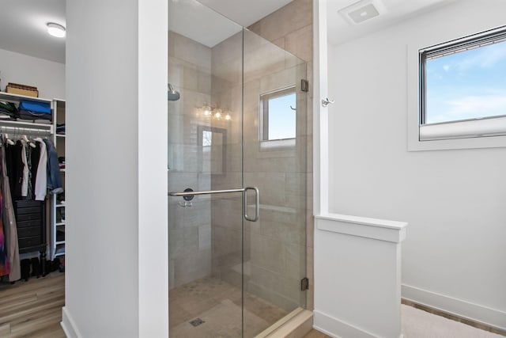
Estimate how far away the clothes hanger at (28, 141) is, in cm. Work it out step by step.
Edge pixels: (21, 136), (36, 145)
True size ≈ 19.5 cm
Size in the image = √((36 - 21)² + (145 - 136)²) = 17 px
Focal length ≈ 260 px
Depth = focal length · true size / size in the image = 260 · 19.5 / 17 = 298.2 cm
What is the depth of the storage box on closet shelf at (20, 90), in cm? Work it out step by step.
Edge pixels: (5, 87), (38, 93)
True size ≈ 38.8 cm
Size in the image = √((38 - 5)² + (93 - 87)²) = 34 px
Depth = focal length · true size / size in the image = 260 · 38.8 / 34 = 296.7 cm
